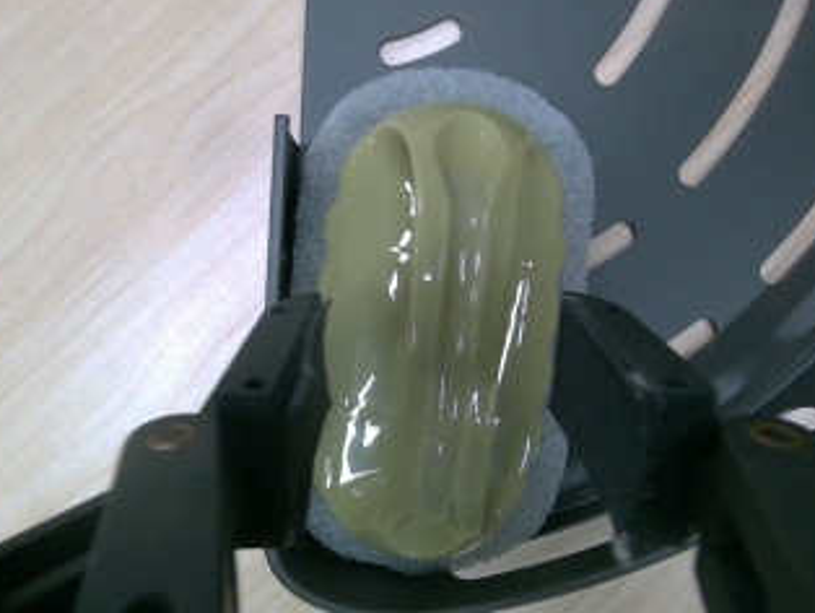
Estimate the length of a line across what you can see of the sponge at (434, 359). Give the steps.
Real size ~ 13.3 cm
Edges: (421, 573), (453, 70)
Apparent size = sqrt((453 - 421)**2 + (573 - 70)**2) = 504 px
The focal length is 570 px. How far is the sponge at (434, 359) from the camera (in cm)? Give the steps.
Depth = focal length * real size / apparent size = 570 * 13.3 / 504 = 15.0 cm
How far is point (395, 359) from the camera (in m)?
0.113
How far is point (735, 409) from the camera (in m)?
0.177
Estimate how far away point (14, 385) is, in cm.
17.4
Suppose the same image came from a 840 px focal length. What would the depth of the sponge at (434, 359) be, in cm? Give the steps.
Depth = focal length * real size / apparent size = 840 * 13.3 / 504 = 22.2 cm
